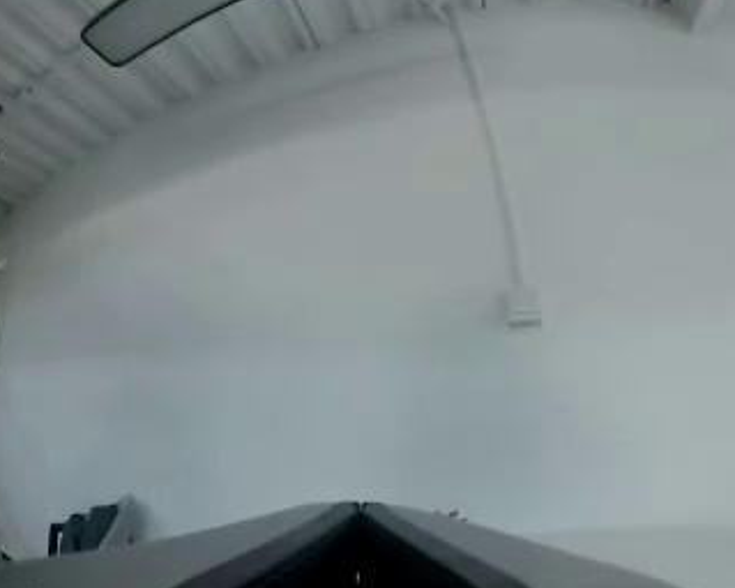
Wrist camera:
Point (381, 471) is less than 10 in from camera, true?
no
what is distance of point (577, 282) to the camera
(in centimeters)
Roughly 82.7 cm from the viewpoint.
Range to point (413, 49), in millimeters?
The camera is 1198 mm from point (413, 49).
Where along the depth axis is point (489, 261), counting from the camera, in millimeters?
Maybe 906 mm.
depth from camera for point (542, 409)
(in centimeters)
Maybe 76.7 cm.
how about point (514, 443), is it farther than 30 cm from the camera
yes
